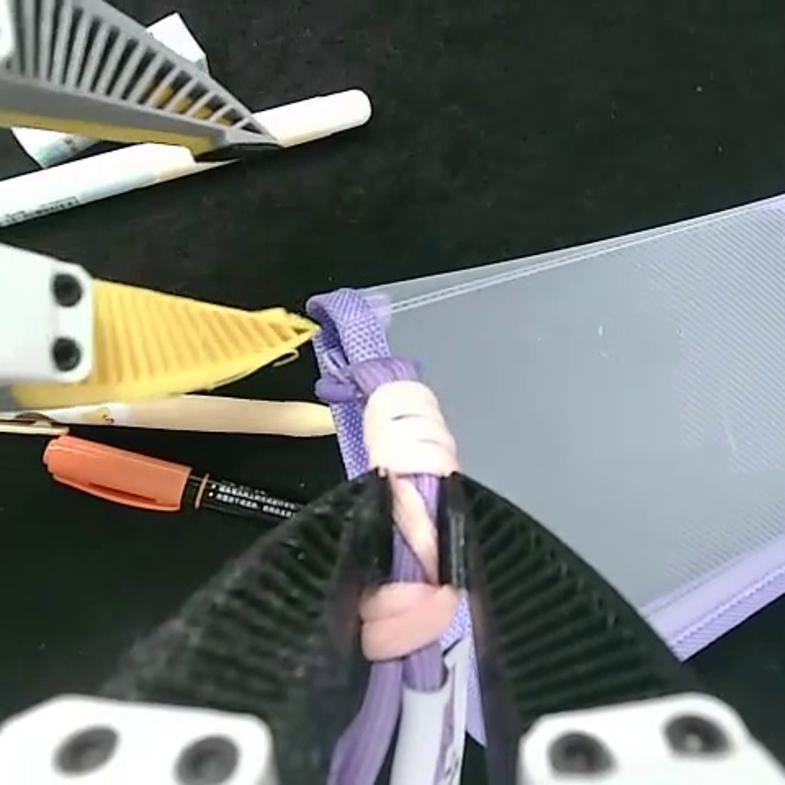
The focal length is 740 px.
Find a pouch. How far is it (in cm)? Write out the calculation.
Pixel: (664, 376)
Endpoints: (641, 233), (737, 624)
Span in pixels = sqrt((737 - 641)**2 + (624 - 233)**2) = 403 px
Real span ~ 14.5 cm
Distance from the camera = focal length * real span / span in pixels = 740 * 14.5 / 403 = 26.6 cm
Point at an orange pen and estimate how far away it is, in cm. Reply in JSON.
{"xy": [126, 471], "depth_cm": 22.1}
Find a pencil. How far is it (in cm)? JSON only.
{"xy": [208, 417], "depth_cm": 22.8}
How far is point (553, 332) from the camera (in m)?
0.25
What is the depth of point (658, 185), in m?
0.27
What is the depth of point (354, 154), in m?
0.25
